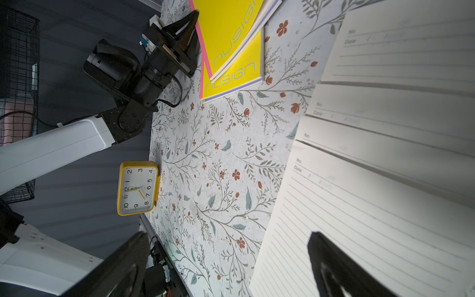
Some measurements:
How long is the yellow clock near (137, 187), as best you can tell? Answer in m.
0.155
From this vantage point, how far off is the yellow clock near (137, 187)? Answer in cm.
49.5
